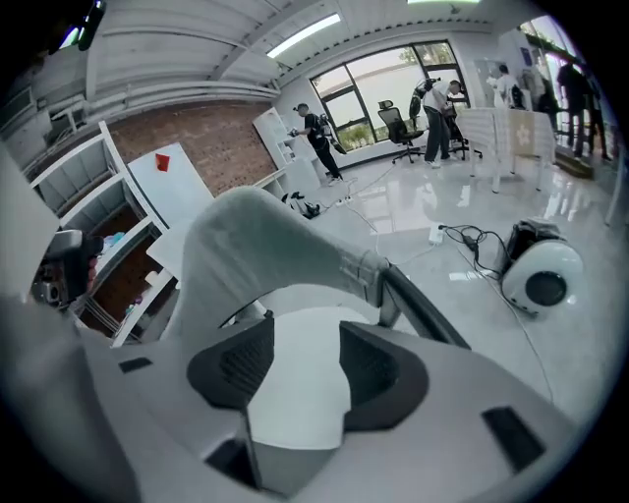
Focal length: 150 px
Identify the one closer to the camera: pixel (437,177) or pixel (385,135). pixel (437,177)
Does pixel (221,234) or pixel (314,144) sit farther from the camera? pixel (314,144)
Give the depth of pixel (315,139) relative to the camera. 2.06 m
Taking depth into account, what's the distance between pixel (200,184) and pixel (437,177)? 2.48 m
How long would a straight line from pixel (314,144) to pixel (315,139) be? 0.11 m
which one is more distant pixel (200,184) or pixel (294,154) pixel (294,154)
